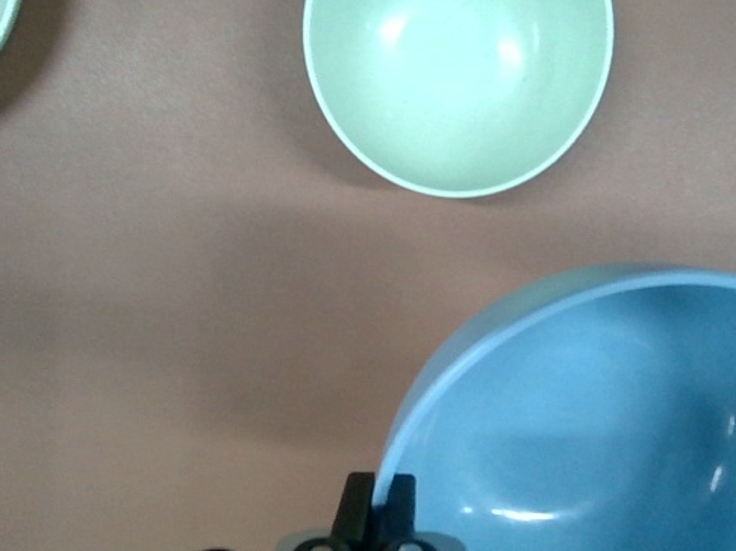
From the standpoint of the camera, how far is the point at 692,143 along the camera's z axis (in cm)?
31.5

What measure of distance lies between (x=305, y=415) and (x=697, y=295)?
0.25 m

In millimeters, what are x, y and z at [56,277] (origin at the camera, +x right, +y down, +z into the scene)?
(-170, 2, 337)

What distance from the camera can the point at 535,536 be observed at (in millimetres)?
187

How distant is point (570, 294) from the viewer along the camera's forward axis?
0.12 meters

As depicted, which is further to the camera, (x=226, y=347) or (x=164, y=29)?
(x=226, y=347)

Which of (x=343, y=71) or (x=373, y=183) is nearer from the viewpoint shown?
(x=343, y=71)

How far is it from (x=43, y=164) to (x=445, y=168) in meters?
0.21

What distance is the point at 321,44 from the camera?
0.27m

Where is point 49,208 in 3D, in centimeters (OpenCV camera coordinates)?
(-17.0, -3.6, 33.0)

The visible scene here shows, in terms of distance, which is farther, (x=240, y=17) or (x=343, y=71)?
(x=240, y=17)

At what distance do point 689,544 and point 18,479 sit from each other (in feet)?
1.20

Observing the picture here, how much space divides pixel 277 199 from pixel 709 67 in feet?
0.80

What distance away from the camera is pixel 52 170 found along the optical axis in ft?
1.07

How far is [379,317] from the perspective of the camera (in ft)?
1.11

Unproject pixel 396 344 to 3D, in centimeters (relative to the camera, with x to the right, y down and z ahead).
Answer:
(1.7, 4.0, 34.0)

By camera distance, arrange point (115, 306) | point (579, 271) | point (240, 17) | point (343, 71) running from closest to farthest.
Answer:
point (579, 271)
point (343, 71)
point (240, 17)
point (115, 306)

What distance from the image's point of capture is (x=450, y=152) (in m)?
0.30

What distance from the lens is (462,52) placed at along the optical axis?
30.1 centimetres

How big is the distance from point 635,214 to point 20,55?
0.33m

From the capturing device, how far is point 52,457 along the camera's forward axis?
0.36 m

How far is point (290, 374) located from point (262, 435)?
0.139 feet

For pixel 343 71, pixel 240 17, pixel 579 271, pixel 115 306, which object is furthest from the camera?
pixel 115 306
